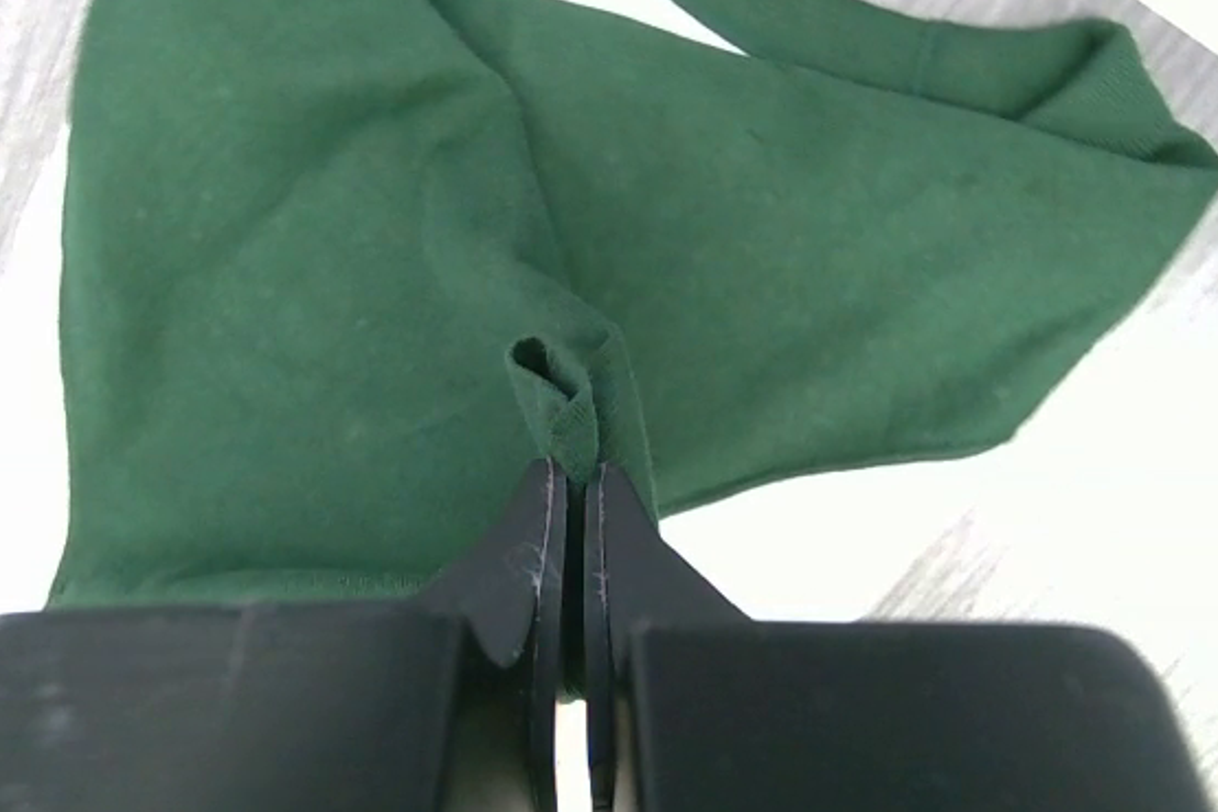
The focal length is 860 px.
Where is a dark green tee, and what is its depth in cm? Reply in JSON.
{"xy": [424, 224], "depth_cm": 22.5}
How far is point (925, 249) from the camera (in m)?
0.212
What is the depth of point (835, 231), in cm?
21.7
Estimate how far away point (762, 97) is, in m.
0.216
